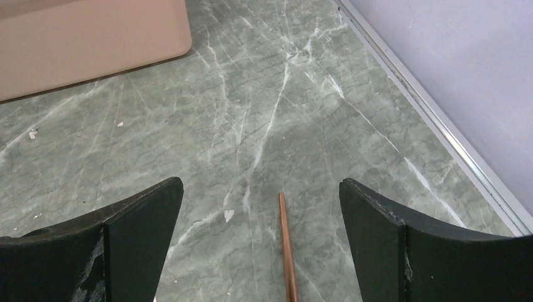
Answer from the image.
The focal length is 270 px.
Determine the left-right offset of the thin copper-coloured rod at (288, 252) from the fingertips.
It comes to 0.018 m to the right.
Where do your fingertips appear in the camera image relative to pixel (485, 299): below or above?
In the camera image, the fingertips are above pixel (485, 299).
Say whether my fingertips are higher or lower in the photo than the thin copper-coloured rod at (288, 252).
In the photo, the fingertips appear higher than the thin copper-coloured rod at (288, 252).
